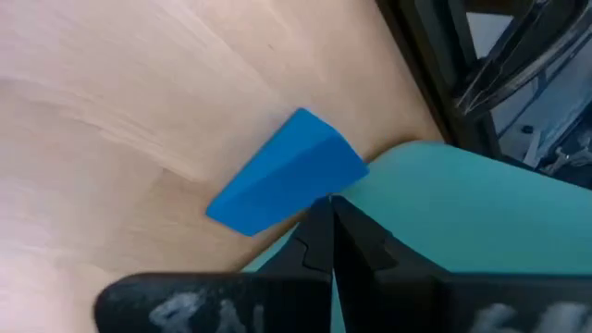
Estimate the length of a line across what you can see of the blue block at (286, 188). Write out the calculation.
Real span ~ 6.3 cm
Endpoints: (243, 234), (339, 133)
Apparent span = sqrt((339 - 243)**2 + (234 - 133)**2) = 139 px
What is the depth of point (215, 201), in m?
0.121
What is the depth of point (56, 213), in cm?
9.1
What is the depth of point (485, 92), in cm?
12.8
